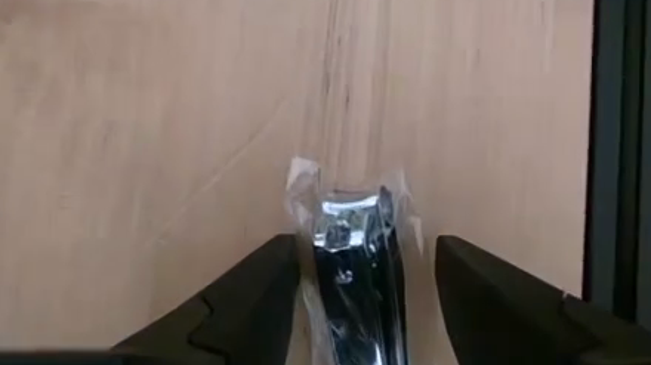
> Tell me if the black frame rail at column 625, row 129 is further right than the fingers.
yes
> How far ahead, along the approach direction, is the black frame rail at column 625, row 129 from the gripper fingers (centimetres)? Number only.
1.2
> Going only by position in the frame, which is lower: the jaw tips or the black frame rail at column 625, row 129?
the jaw tips
